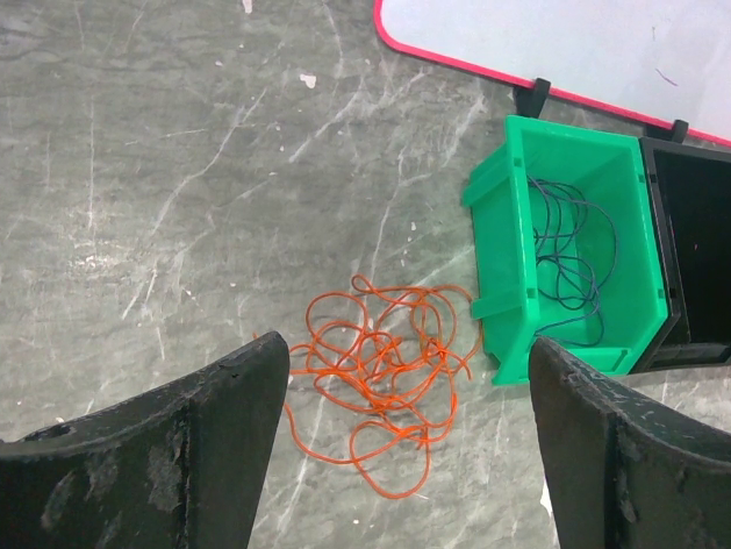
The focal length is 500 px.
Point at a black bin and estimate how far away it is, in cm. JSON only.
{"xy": [714, 270], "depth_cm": 44.7}
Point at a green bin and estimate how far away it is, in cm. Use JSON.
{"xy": [553, 151], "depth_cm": 37.7}
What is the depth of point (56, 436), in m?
0.07
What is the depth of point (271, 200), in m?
0.35
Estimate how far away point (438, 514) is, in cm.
34.6
